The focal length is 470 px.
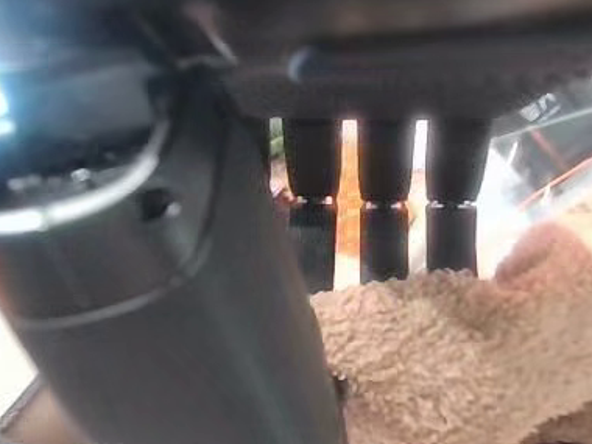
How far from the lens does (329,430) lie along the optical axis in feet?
0.248

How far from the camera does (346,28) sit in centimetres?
5.2

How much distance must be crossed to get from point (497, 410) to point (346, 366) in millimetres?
25

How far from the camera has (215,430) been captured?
0.210 feet

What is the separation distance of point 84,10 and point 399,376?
6.5cm

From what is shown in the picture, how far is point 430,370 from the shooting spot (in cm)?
7.4

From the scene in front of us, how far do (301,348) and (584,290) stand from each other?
0.046m

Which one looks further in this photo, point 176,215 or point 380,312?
point 380,312

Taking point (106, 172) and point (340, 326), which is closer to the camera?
point (106, 172)

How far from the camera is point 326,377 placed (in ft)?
0.246

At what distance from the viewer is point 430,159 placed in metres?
0.136

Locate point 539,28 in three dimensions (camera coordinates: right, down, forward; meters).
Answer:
(0.028, -0.022, 0.052)

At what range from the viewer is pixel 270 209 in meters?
0.064

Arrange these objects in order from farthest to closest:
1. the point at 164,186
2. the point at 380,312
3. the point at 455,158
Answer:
the point at 455,158 > the point at 380,312 > the point at 164,186

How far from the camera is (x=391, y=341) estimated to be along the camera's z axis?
0.076 meters

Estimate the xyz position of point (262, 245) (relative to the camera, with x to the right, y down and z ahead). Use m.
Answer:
(-0.004, 0.003, 0.062)
